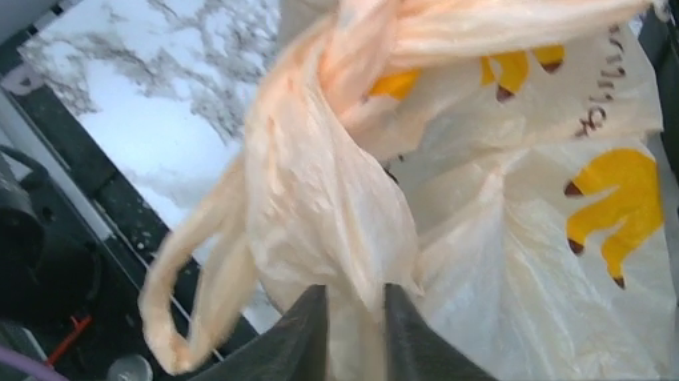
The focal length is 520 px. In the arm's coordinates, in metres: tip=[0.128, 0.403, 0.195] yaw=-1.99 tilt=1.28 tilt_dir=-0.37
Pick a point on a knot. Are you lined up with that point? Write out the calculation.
Knot: pixel (346, 52)
Going straight down, the gripper lands at: (355, 298)
Error right in the picture ≈ -0.001 m
Error up in the picture ≈ 0.082 m
Picture right, in the arm's axes = (cos(yaw), sin(yaw)) = (cos(-1.99), sin(-1.99)) = (-0.407, -0.913)
Picture up, in the arm's axes = (-sin(yaw), cos(yaw)) = (0.913, -0.407)
Move = error right × picture right + error up × picture up = -0.001 × (-0.407, -0.913) + 0.082 × (0.913, -0.407) = (0.075, -0.032) m
Target = tip + move = (0.128, 0.403) + (0.075, -0.032) = (0.203, 0.371) m
Distance to move = √(0.075² + (-0.032)²) = 0.082 m
Lined up (within 0.02 m)? 0.082 ≥ 0.02, so no
